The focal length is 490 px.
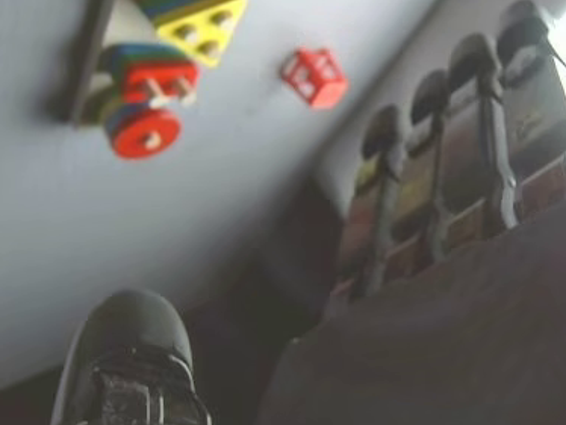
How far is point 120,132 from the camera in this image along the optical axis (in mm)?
286

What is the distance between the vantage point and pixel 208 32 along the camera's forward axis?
241 millimetres

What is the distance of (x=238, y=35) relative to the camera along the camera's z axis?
0.327 m

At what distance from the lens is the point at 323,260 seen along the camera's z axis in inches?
28.93

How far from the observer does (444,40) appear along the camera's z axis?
0.483 metres

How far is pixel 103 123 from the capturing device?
0.988ft
